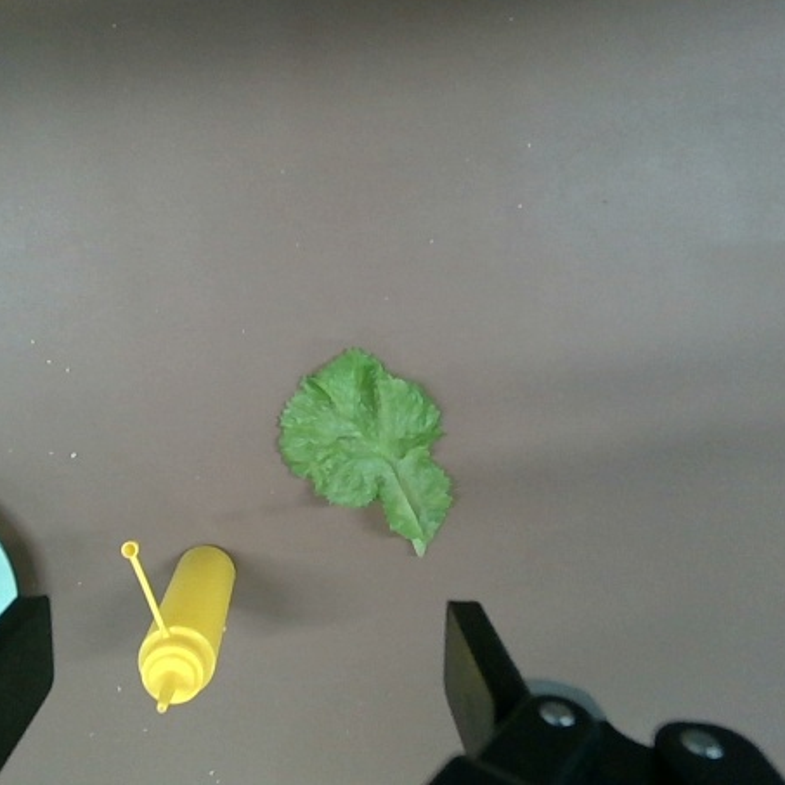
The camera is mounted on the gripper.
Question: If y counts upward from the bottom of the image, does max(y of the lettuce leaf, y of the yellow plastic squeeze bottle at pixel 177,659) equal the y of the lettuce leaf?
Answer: yes

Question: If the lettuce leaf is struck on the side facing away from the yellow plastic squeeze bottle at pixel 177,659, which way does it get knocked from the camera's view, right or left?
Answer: left

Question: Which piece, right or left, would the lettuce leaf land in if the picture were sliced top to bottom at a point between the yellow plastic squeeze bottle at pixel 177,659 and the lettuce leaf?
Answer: right

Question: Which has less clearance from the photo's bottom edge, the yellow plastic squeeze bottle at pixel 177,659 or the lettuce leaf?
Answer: the yellow plastic squeeze bottle

